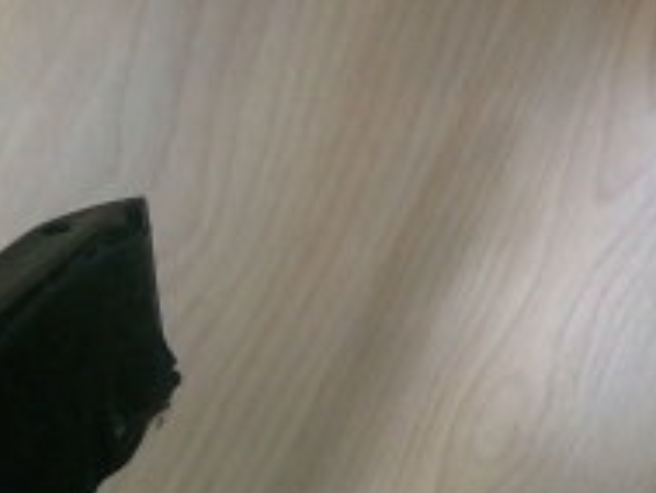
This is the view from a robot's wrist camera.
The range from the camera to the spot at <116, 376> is 8.8 centimeters.
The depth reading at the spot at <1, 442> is 7.0 centimeters.
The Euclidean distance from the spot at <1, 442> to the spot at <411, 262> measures 13.7 centimeters.
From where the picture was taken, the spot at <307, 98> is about 19.6 centimeters away.
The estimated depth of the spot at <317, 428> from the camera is 20.4 centimeters.
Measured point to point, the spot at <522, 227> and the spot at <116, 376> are 13.0 centimeters apart.
